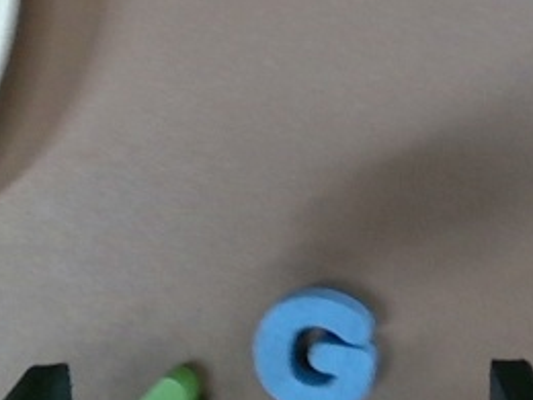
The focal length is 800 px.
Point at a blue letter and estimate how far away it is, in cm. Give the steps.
Pixel: (314, 349)
Endpoints: (253, 351), (378, 351)
Apparent size = 378 - 253 = 125 px
Real size ≈ 3.2 cm
Distance = focal length × real size / apparent size = 800 × 3.2 / 125 = 20.5 cm
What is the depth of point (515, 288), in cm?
19.9
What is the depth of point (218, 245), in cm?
21.4
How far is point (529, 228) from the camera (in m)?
0.197
